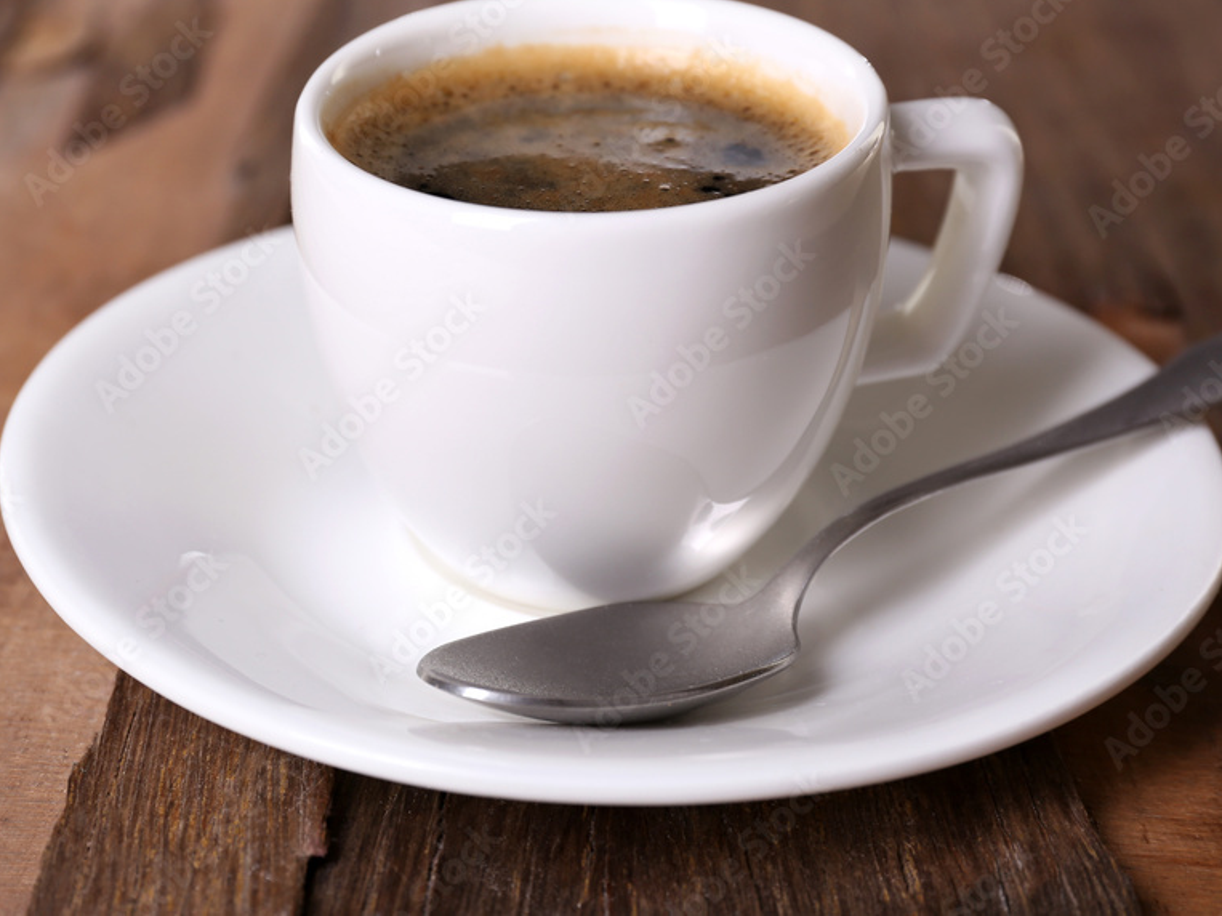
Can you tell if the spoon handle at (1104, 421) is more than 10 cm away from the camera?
yes
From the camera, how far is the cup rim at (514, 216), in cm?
22.9 cm, roughly.
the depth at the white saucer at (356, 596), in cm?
The white saucer at (356, 596) sits about 26.2 cm away.
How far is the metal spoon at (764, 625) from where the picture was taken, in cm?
The metal spoon at (764, 625) sits about 24.8 cm away.
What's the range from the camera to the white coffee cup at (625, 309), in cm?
Around 23.1 cm.
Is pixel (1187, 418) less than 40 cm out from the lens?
yes
